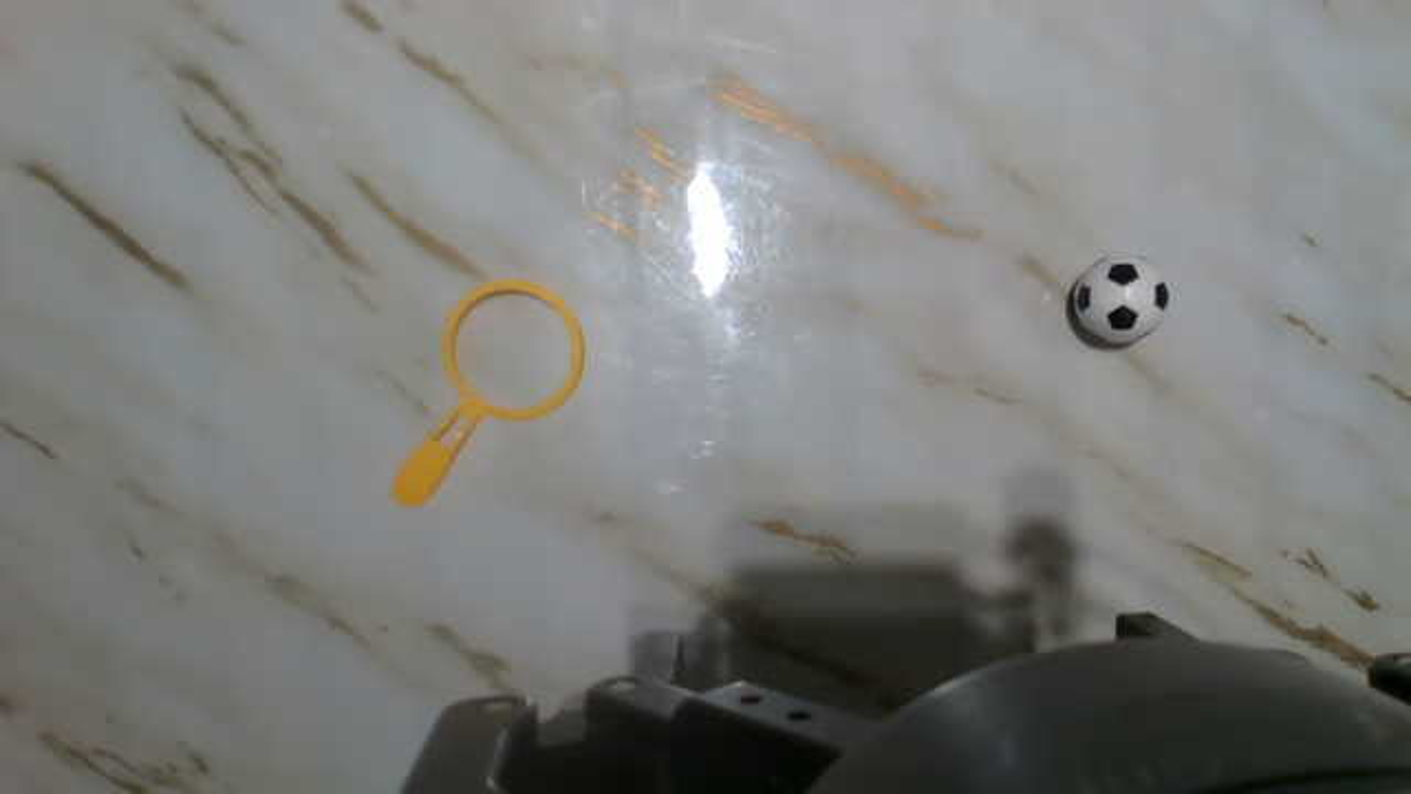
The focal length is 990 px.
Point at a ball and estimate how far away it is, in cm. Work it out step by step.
Pixel: (1118, 290)
Opposite edges: (1119, 256), (1119, 342)
Size in pixels = 342 − 256 = 86 px
True size ≈ 3.4 cm
Depth = focal length × true size / size in pixels = 990 × 3.4 / 86 = 39.1 cm
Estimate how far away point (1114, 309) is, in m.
0.397
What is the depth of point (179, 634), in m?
0.432
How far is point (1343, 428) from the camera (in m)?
0.424
